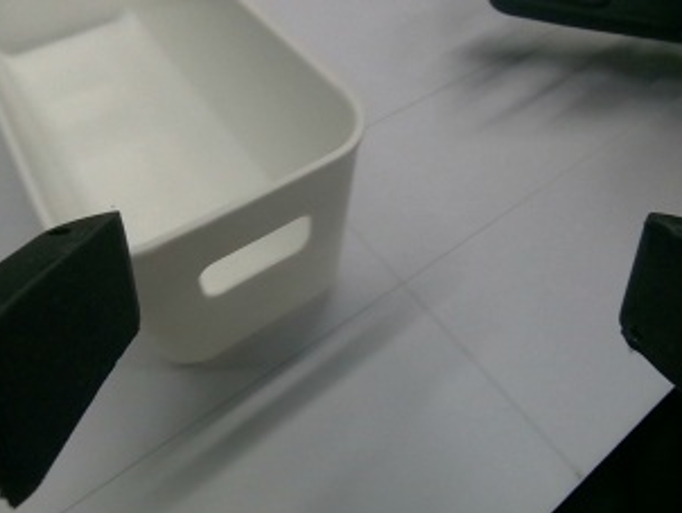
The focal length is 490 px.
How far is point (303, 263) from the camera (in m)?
0.187
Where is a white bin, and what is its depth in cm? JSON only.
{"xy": [177, 123], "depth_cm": 27.9}
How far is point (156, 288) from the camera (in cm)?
14.1
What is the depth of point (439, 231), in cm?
24.9
